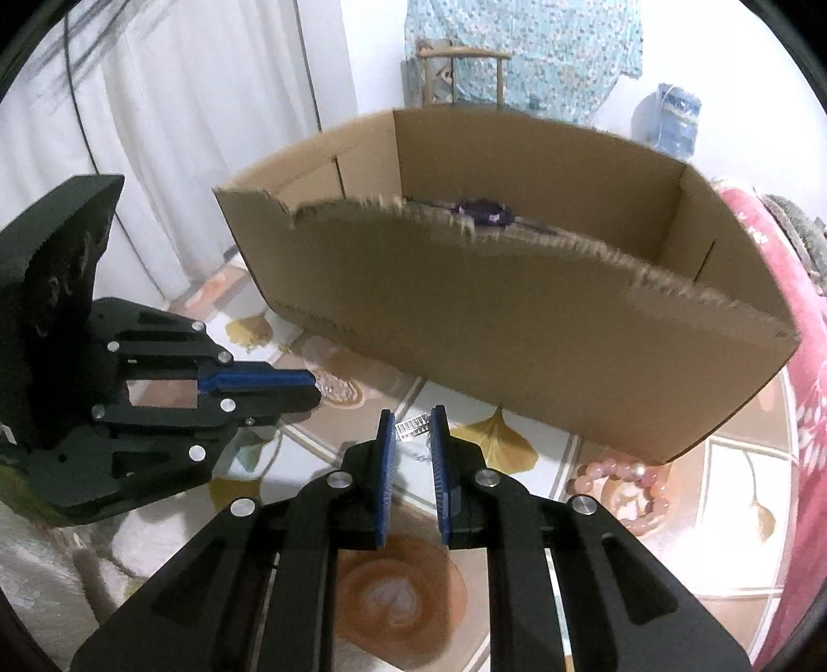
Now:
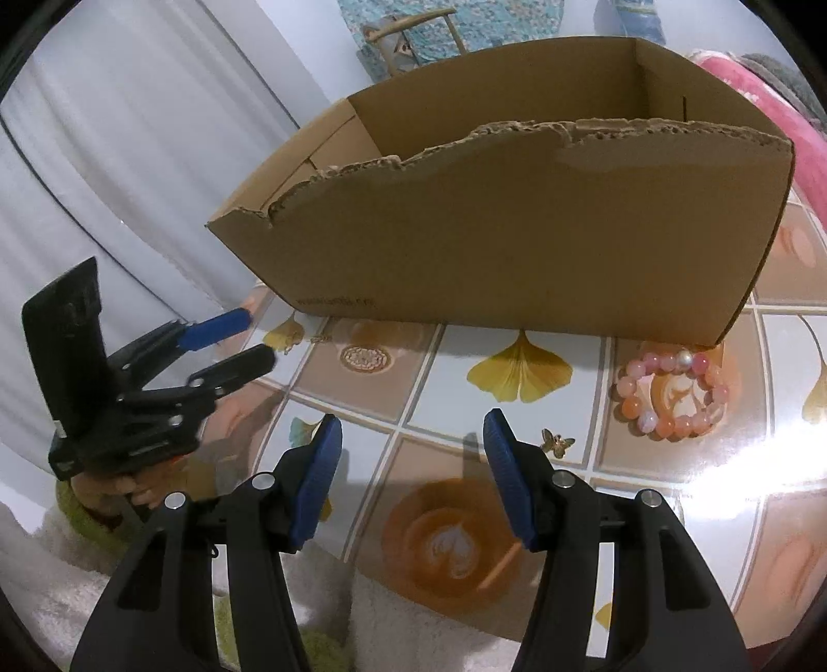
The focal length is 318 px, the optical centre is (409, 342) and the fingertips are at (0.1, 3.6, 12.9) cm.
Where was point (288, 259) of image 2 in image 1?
[290, 261]
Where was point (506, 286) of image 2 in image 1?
[508, 368]
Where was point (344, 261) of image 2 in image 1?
[352, 287]
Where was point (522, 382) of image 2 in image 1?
[490, 457]
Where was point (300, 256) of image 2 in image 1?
[306, 264]
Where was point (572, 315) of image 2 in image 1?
[554, 410]
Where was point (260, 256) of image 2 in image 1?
[259, 245]
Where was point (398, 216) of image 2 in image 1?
[439, 272]
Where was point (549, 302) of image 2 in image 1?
[539, 394]
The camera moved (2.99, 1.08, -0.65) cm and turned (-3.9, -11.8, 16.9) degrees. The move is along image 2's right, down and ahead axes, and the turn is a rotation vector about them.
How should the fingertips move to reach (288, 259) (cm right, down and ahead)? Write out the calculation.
In image 1: (290, 261)
Lens distortion: small
Corrected for the turn = (290, 261) rotated by (3.9, 11.8, -16.9) degrees = (338, 271)
Parallax in x = 338 - 288 = 50 px
Pixels from centre = 338 - 409 = -71 px
Depth = (focal length · move right - pixels from centre · move ahead) / parallax = (318 · 2.99 - (-71) · (-0.65)) / 50 = (950.82 - 46.15) / 50 = 904.67 / 50 = 18.1 cm
Right of the camera ≈ -7.5 cm
Down from the camera ≈ -5.1 cm
Offset = (right, down, depth) - fingertips = (-7.5, -5.1, 18.1) - (0.1, 3.6, 12.9) = (-7.6, -8.7, 5.2) cm
Between the fingers? no
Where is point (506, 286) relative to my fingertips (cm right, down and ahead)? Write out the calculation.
In image 1: (508, 368)
Lens distortion: small
Corrected for the turn = (508, 368) rotated by (3.9, 11.8, -16.9) degrees = (585, 305)
Parallax in x = 585 - 506 = 79 px
Pixels from centre = 585 - 409 = 176 px
Depth = (focal length · move right - pixels from centre · move ahead) / parallax = (318 · 2.99 - 176 · (-0.65)) / 79 = (950.82 - (-114.4)) / 79 = 1065.22 / 79 = 13.5 cm
Right of the camera ≈ 4.3 cm
Down from the camera ≈ -2.5 cm
Offset = (right, down, depth) - fingertips = (4.3, -2.5, 13.5) - (0.1, 3.6, 12.9) = (4.2, -6.1, 0.6) cm
Between the fingers? no
